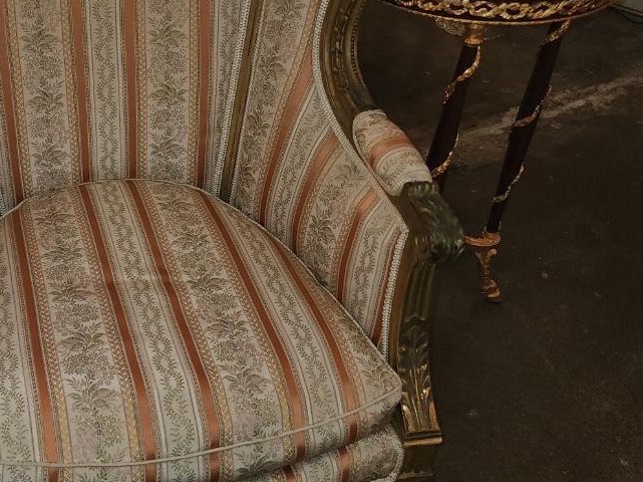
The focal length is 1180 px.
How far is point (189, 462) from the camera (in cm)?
129.2
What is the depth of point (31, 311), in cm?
138.8
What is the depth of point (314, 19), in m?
1.472
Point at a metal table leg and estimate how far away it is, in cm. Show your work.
Position in the image: (516, 155)
Edges: (483, 292), (555, 24)
Apparent size = sqrt((555 - 483)^2 + (292 - 24)^2) = 278 px
Real size: about 46.6 cm
Distance = focal length * real size / apparent size = 1180 * 46.6 / 278 = 197.8 cm
